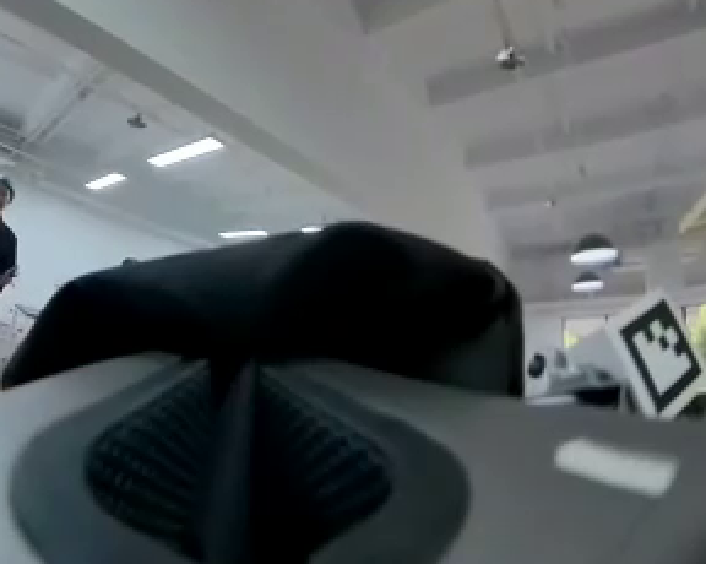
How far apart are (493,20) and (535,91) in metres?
1.232

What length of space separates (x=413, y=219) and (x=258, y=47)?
86.95 inches

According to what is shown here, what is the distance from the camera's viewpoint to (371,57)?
283.0 centimetres

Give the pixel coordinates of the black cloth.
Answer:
(337, 297)

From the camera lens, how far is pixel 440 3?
236.2cm

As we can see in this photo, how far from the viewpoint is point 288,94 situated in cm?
191.2

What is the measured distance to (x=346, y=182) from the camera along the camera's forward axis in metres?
2.496

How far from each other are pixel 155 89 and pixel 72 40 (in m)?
0.453

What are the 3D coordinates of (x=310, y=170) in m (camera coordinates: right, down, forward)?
(-0.247, -0.686, 2.263)

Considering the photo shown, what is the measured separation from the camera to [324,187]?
101.83 inches

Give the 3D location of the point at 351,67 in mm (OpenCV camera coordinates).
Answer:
(73, -1580, 2536)

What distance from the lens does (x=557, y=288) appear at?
23.113ft

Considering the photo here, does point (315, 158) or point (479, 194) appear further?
point (479, 194)

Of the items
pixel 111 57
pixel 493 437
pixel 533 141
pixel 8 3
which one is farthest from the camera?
pixel 533 141

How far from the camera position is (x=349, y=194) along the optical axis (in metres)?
2.721

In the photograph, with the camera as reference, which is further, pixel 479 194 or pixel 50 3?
pixel 479 194

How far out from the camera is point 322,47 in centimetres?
220.7

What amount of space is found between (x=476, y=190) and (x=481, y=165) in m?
0.693
